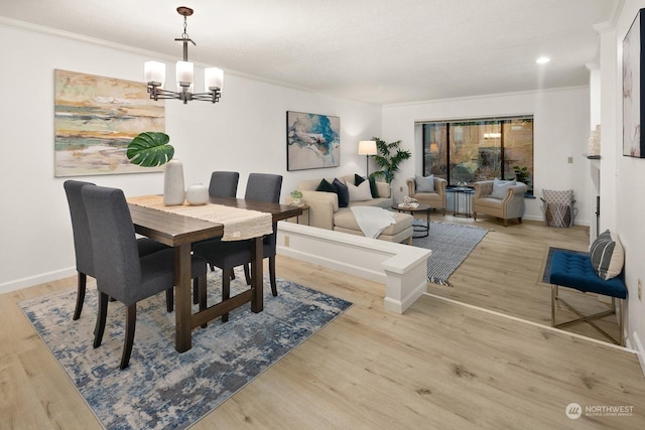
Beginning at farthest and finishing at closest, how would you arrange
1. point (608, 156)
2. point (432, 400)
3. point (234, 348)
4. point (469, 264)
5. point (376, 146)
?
1. point (376, 146)
2. point (469, 264)
3. point (608, 156)
4. point (234, 348)
5. point (432, 400)

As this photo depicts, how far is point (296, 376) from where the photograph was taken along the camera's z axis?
6.20 feet

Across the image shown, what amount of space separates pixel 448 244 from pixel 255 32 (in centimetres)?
359

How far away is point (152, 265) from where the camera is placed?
7.02ft

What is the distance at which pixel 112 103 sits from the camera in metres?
3.48

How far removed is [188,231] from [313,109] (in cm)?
462

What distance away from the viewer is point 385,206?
19.8 feet

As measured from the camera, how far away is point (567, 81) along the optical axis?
537 centimetres

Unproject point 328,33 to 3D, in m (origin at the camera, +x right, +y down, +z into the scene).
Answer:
(0.05, -1.66, 3.21)

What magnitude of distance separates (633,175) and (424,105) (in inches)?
223

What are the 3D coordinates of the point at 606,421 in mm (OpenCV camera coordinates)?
(1264, 920, 1561)

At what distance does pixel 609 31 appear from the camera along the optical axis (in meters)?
3.02

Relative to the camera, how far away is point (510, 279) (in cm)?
362

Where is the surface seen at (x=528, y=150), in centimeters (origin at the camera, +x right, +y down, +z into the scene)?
(405, -127, 689)

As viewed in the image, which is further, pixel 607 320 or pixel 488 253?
pixel 488 253

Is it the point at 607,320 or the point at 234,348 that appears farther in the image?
the point at 607,320

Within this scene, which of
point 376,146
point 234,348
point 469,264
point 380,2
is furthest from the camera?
point 376,146

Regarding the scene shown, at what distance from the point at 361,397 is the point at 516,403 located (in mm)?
735

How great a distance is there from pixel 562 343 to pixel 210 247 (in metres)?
2.43

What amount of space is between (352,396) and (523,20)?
3.24 m

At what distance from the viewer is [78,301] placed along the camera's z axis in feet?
8.20

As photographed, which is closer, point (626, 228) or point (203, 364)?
point (203, 364)

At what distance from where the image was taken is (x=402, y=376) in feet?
6.16
